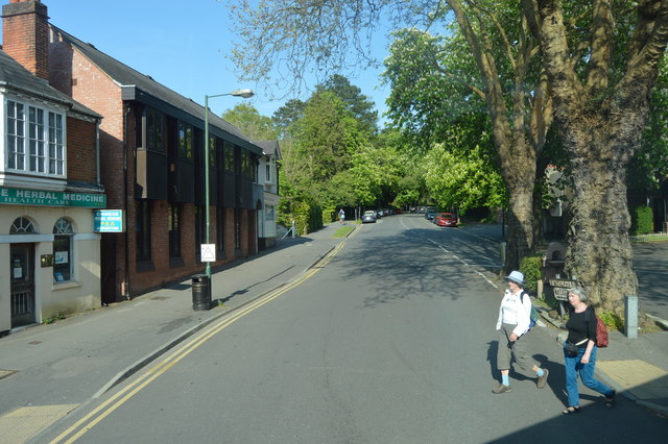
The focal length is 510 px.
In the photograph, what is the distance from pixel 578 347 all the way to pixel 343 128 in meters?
70.4

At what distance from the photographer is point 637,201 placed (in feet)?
125

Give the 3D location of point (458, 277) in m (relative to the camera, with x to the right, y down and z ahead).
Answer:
(4.73, 2.12, 19.19)

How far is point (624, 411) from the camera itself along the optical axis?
20.3ft

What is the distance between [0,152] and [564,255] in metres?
14.1

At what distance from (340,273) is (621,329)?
1253 cm

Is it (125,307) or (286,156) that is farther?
(286,156)

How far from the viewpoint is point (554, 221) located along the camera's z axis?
129 ft

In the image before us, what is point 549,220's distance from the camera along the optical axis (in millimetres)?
39562

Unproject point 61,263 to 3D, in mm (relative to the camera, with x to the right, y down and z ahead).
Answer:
(-7409, 1119, 13727)

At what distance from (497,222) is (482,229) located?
939 cm

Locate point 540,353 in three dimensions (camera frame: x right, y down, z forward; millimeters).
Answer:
(3609, 2311, 8852)

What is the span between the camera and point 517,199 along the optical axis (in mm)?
17625

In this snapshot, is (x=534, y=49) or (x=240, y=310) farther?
(x=534, y=49)

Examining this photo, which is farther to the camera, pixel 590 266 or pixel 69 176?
pixel 69 176

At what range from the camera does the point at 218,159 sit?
24.6 m

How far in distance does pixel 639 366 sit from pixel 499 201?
26.4 metres

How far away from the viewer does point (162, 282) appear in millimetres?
18672

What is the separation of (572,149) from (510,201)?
23.5 ft

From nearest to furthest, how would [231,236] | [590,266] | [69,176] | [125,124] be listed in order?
[590,266]
[69,176]
[125,124]
[231,236]

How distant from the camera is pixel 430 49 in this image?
799 inches

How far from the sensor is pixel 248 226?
30453 millimetres

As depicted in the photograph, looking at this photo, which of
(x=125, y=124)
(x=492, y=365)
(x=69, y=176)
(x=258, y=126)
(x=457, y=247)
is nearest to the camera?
(x=492, y=365)
